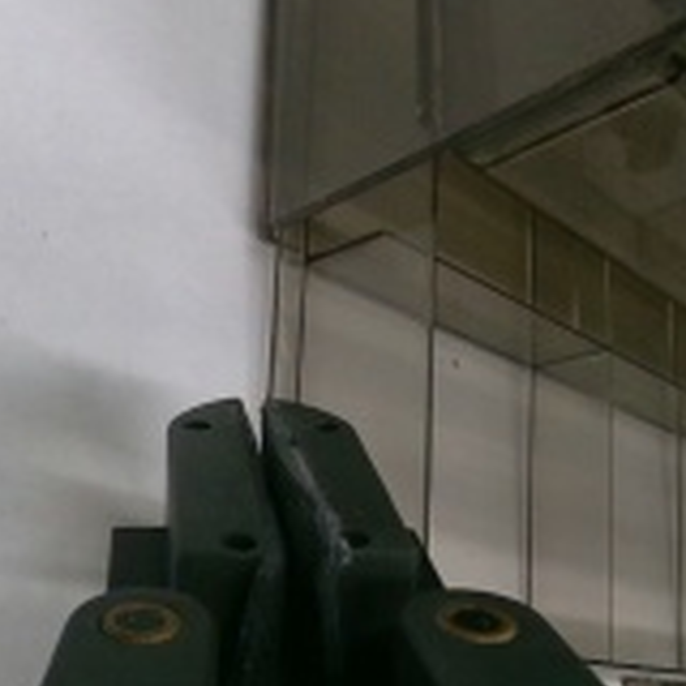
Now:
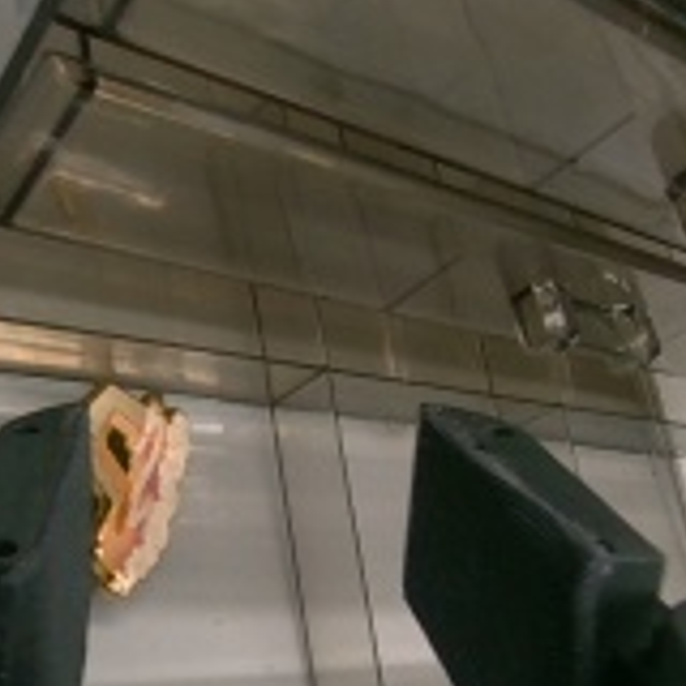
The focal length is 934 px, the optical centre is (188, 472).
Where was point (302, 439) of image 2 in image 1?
[545, 403]
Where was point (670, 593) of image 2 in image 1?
out of view
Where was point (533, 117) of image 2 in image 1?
out of view
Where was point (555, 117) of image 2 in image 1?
out of view
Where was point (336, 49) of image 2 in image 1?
out of view
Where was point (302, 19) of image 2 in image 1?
out of view
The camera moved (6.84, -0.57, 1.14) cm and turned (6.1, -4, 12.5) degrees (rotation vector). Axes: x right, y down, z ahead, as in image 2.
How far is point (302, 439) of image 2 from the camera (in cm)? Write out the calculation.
Match in image 1: (545, 403)
Lens distortion: small
Without the rotation = (545, 403) rotated by (-6.1, 4, -12.5) degrees = (605, 417)
Shift in x = 605 − 302 = 303 px
Pixels from centre = 605 − 188 = 417 px
Depth = (focal length × move right − pixels from centre × move ahead) ÷ shift = (934 × 6.84 − 417 × 1.14) ÷ 303 = (6388.56 − 475.38) ÷ 303 = 5913.18 ÷ 303 = 19.5 cm
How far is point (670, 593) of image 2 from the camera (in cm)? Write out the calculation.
Match in image 1: out of view, so can't triangulate
Depth ≈ 24.4 cm
